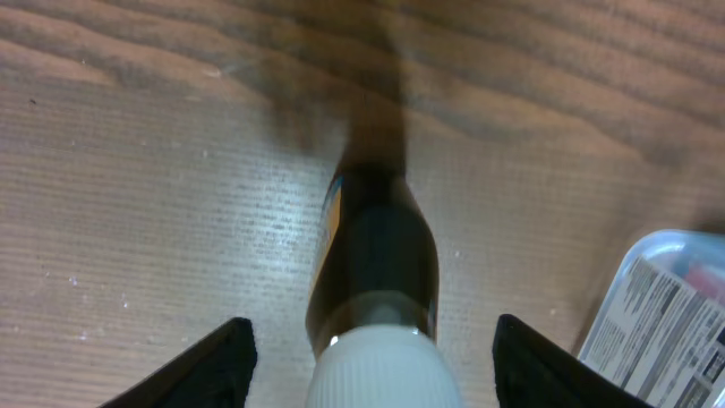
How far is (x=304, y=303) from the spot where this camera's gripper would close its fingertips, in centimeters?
9.0

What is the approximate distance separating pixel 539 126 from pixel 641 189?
61 millimetres

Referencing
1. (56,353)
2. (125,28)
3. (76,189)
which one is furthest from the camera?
(56,353)

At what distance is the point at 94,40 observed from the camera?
0.440 ft

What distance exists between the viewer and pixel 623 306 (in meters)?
0.174

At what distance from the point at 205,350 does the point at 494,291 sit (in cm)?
14.8

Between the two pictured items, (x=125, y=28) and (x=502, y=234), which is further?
(x=502, y=234)

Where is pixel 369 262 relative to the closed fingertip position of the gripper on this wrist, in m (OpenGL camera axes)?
(0.002, 0.020, 0.004)

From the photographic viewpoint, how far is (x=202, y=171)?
15.4 cm

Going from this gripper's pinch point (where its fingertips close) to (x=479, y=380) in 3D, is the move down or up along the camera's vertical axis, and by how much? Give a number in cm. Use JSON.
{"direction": "down", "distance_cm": 6.4}

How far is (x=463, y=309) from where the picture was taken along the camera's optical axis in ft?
0.611

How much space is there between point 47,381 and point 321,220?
0.560 feet

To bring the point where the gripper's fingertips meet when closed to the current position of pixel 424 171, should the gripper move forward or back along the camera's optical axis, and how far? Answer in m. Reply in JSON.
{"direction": "forward", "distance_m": 0.064}

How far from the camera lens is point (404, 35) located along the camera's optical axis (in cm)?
14.0

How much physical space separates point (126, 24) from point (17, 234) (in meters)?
0.105

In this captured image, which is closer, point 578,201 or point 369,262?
point 369,262

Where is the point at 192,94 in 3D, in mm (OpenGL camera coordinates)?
(-68, 43, -143)

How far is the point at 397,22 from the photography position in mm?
138

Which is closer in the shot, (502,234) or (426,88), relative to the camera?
(426,88)

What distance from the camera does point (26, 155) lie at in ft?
0.484

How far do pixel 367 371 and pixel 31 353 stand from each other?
8.24 inches

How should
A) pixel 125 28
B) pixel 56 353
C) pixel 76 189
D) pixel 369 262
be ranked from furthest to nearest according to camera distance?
pixel 56 353
pixel 76 189
pixel 125 28
pixel 369 262

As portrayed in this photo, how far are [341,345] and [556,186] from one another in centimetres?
13.6

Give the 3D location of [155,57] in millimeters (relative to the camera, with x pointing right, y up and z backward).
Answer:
(-79, 56, -138)

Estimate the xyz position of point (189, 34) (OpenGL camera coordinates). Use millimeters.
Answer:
(-65, 63, -135)

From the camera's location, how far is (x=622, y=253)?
0.180 meters

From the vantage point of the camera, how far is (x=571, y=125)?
0.511ft
